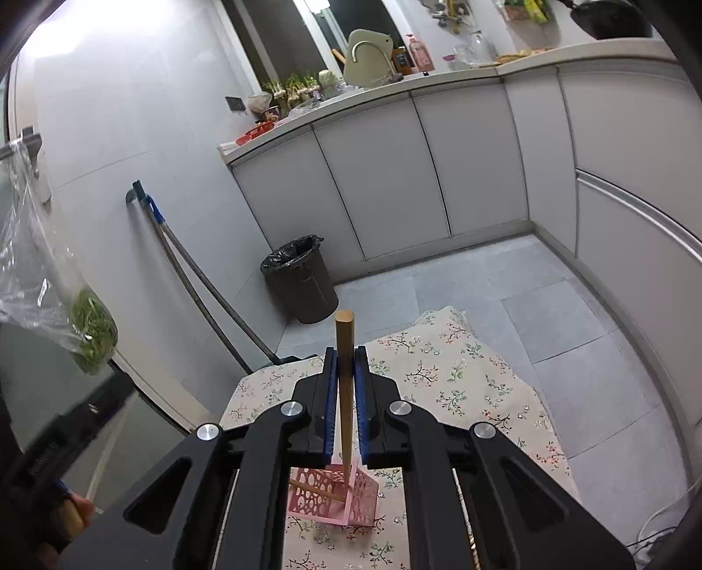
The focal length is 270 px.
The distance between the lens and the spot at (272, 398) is 50 cm.
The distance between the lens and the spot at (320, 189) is 107 cm.
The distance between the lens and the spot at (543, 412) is 28 cm.
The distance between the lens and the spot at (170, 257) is 56 cm.
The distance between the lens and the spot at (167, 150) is 67 cm.
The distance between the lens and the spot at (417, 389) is 40 cm.
